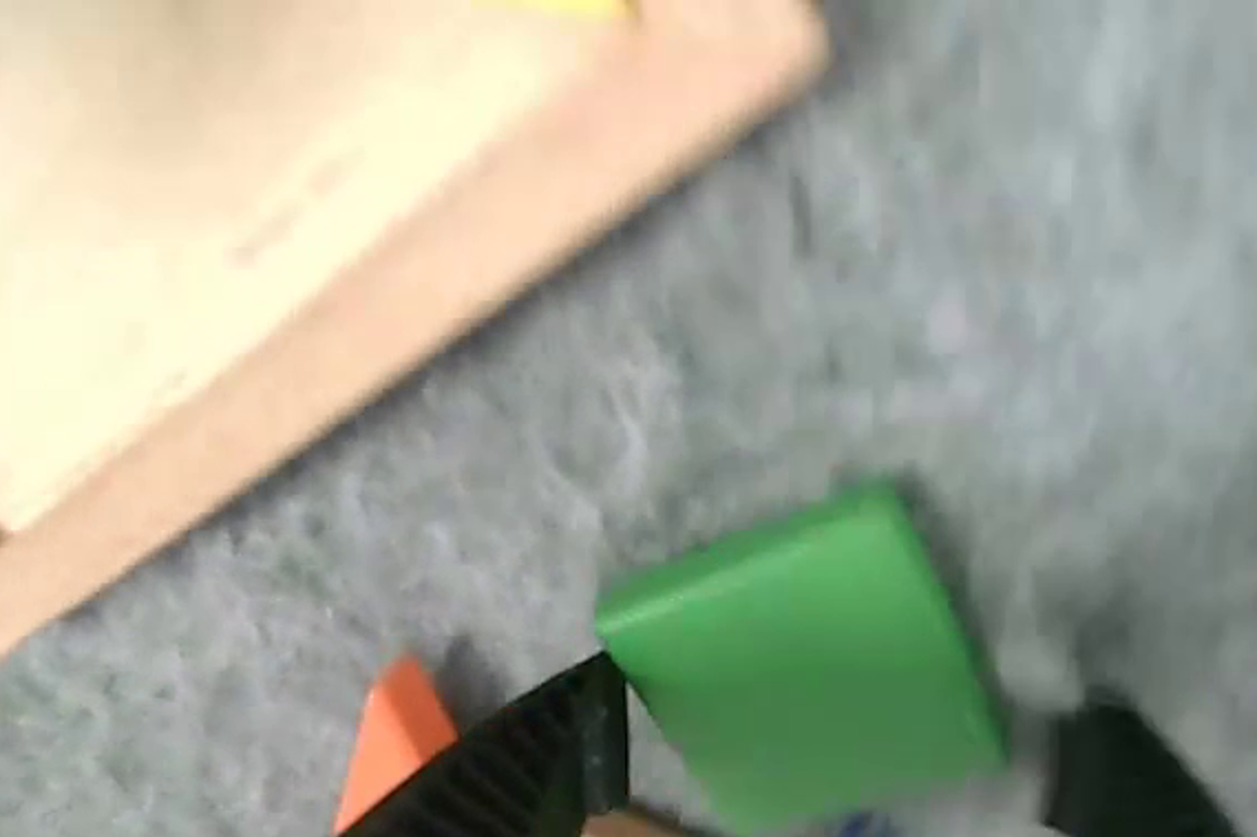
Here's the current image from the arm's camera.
To fit around the green square near (798, 652), the fingers should spread 3.6 cm.
